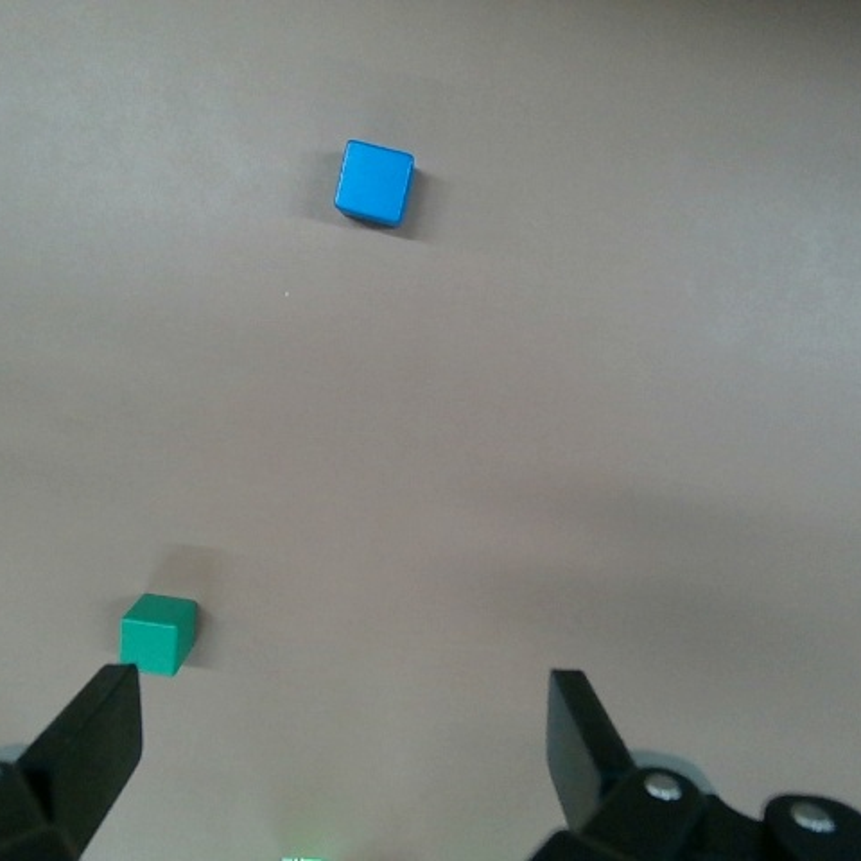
- For a two-finger grasp, how wide is the blue cube?
[A] 0.052 m
[B] 0.191 m
[C] 0.100 m
- [A] 0.052 m
- If I'm looking through this camera, how far away is the blue cube?
[A] 0.320 m
[B] 0.805 m
[C] 0.508 m
[D] 0.202 m
- [C] 0.508 m
